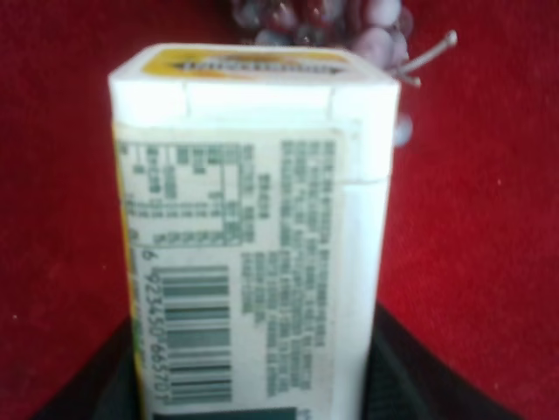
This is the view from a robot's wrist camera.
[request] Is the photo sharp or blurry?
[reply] The photo is rather blurry, with soft edges and small print that is hard to read.
[request] Which is more close to camera, the point at (472, 108) or the carton at (253, 237)?
[reply] Should be the carton at (253, 237).
[request] Guess how far the point at (458, 223) is from the lens.
[reply] The camera is 31.8 cm from the point at (458, 223).
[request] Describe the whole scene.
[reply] A white container with a printed label and a barcode fills the middle of the view, with dark gripper fingers on either side of its lower part. Behind it, a bunch of purple grapes with a pale stem lies on a red surface.
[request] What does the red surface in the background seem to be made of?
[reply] Fabric, like felt or carpet
[request] Let me know the depth of the point at (23, 290).
[reply] Roughly 29.5 cm.
